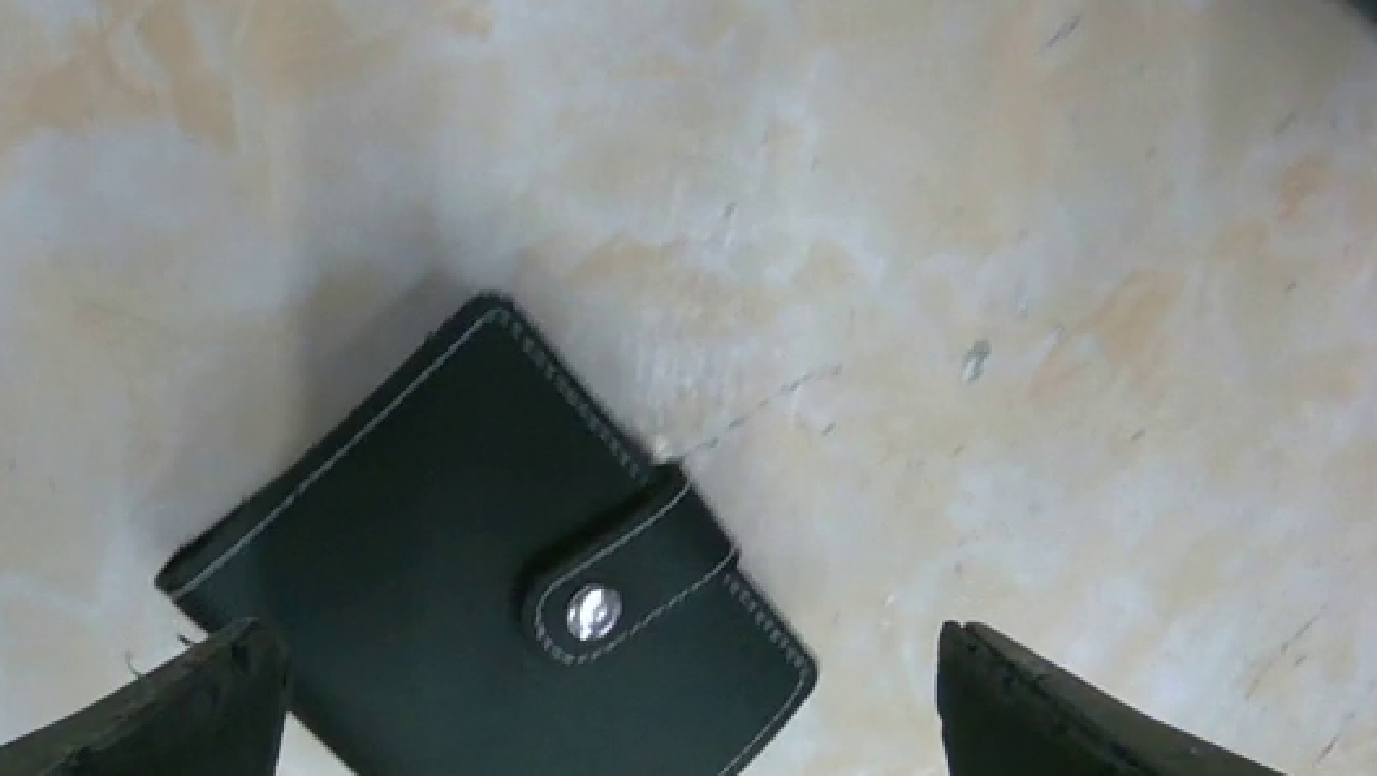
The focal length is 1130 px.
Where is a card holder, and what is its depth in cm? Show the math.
Pixel: (550, 665)
Edge pixels: (352, 768), (656, 464)
Size in the image = √((656 - 352)² + (768 - 464)²) = 430 px
Physical size ≈ 7.6 cm
Depth = focal length · physical size / size in the image = 1130 · 7.6 / 430 = 20.0 cm
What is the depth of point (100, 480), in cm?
18.5
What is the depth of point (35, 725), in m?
0.194
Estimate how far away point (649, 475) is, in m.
0.198
